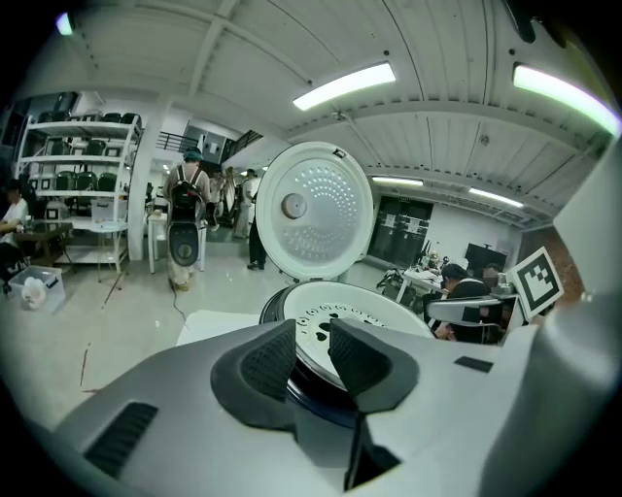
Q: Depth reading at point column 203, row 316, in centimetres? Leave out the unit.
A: 36
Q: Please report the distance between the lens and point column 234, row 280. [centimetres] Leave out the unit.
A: 200
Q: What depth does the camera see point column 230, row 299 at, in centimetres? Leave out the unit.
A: 157
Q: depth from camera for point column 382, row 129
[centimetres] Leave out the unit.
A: 201
